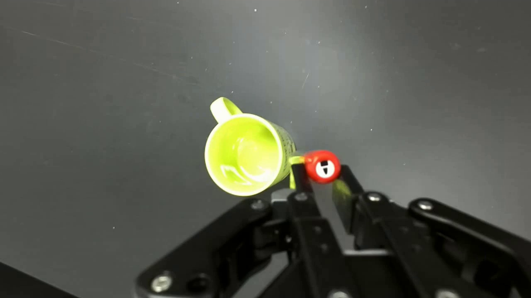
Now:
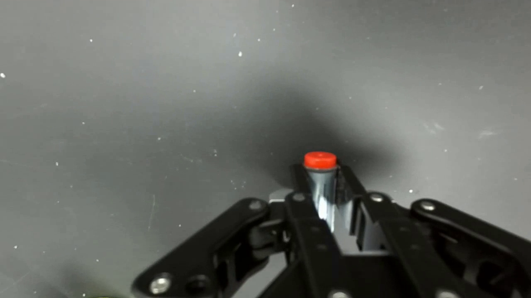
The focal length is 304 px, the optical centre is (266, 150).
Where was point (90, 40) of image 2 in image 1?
out of view
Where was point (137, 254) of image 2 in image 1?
[292, 101]
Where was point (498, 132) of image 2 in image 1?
[487, 50]
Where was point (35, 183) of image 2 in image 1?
[252, 61]
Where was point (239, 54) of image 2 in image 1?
[364, 7]
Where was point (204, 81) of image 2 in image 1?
[345, 18]
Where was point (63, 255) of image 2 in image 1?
[255, 99]
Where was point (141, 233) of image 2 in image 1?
[297, 90]
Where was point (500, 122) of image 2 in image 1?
[488, 45]
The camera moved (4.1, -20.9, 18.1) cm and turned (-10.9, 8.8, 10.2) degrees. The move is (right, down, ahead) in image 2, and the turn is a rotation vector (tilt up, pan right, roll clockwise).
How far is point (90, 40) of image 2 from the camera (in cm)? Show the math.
Same point in image 1: out of view, so can't triangulate
Estimated depth ≈ 17.3 cm
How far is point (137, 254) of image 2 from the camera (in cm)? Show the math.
Same point in image 1: (292, 101)
Lens distortion: small
Without the rotation = (292, 101) rotated by (10.9, -8.8, -10.2) degrees = (231, 39)
Shift in y = 39 - 254 = -215 px
Pixels from centre = 39 - 150 = -111 px
Depth = (focal length · move down - pixels from centre · move ahead) / shift = (304 · (-20.9) - (-111) · 18.1) / (-215) = (-6353.6 - (-2009.1)) / (-215) = -4344.5 / (-215) = 20.2 cm
